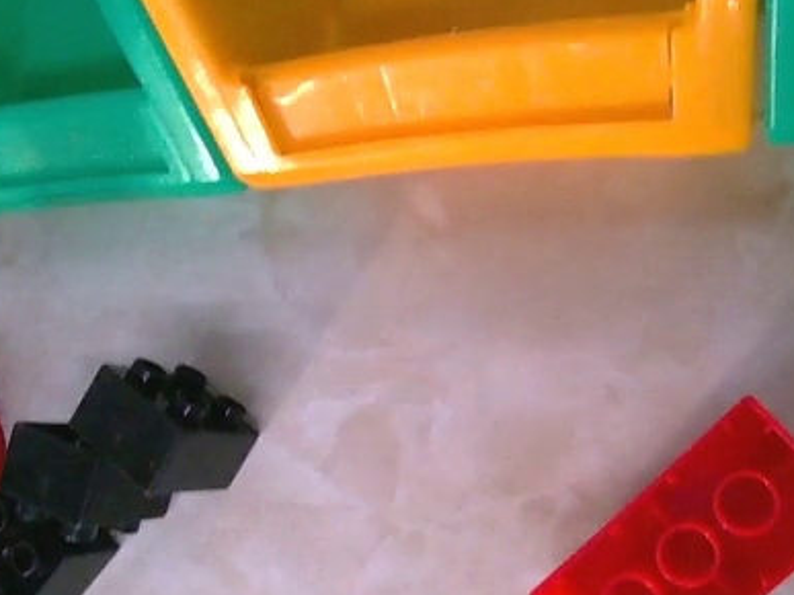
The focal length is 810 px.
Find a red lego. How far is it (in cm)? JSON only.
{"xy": [747, 505], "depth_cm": 16.5}
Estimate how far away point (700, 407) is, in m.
0.19
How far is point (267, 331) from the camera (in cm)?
22.8
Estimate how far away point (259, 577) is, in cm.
22.3
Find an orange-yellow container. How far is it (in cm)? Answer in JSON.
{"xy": [360, 27], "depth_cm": 21.9}
